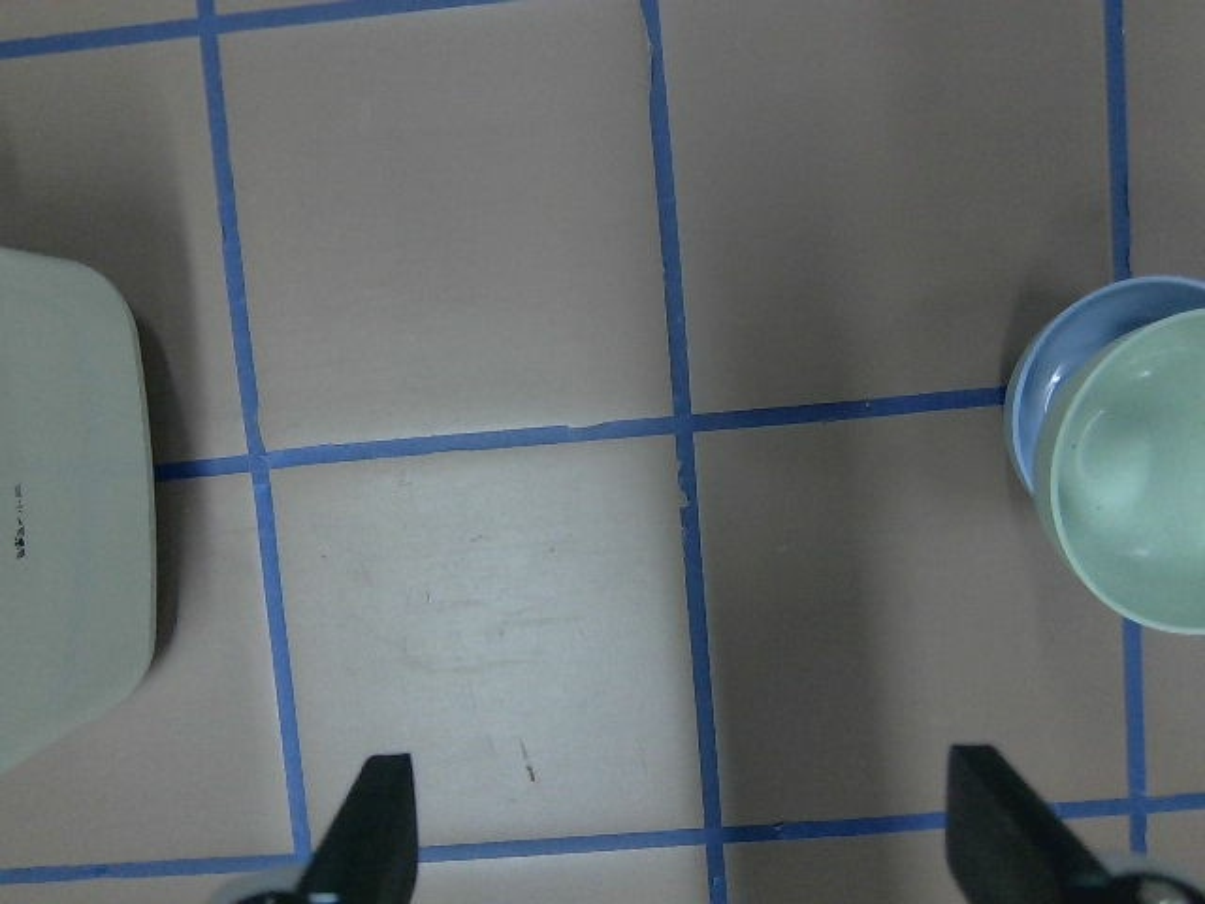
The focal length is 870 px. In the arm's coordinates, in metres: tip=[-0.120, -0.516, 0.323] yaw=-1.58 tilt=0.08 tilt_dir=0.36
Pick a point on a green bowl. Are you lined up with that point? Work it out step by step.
Green bowl: pixel (1119, 466)
Spot straight below the gripper: (652, 533)
Gap right in the image ≈ 0.249 m
Gap up in the image ≈ 0.033 m
Image right, in the arm's axes = (cos(yaw), sin(yaw)) = (cos(-1.58), sin(-1.58)) = (-0.009, -1.000)
Image up, in the arm's axes = (-sin(yaw), cos(yaw)) = (1.000, -0.009)
Move = gap right × image right + gap up × image up = 0.249 × (-0.009, -1.000) + 0.033 × (1.000, -0.009) = (0.031, -0.249) m
New position = tip + move = (-0.120, -0.516) + (0.031, -0.249) = (-0.089, -0.765) m
Distance to move = √(0.031² + (-0.249)²) = 0.251 m
Lined up (within 0.02 m)? 0.251 ≥ 0.02, so no
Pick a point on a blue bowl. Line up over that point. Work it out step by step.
Blue bowl: pixel (1123, 306)
Spot straight below the gripper: (652, 533)
Gap right in the image ≈ 0.235 m
Gap up in the image ≈ 0.114 m
Image right, in the arm's axes = (cos(yaw), sin(yaw)) = (cos(-1.58), sin(-1.58)) = (-0.009, -1.000)
Image up, in the arm's axes = (-sin(yaw), cos(yaw)) = (1.000, -0.009)
Move = gap right × image right + gap up × image up = 0.235 × (-0.009, -1.000) + 0.114 × (1.000, -0.009) = (0.112, -0.236) m
New position = tip + move = (-0.120, -0.516) + (0.112, -0.236) = (-0.008, -0.752) m
Distance to move = √(0.112² + (-0.236)²) = 0.261 m
Already lined up (within 0.02 m)? 0.261 ≥ 0.02, so no
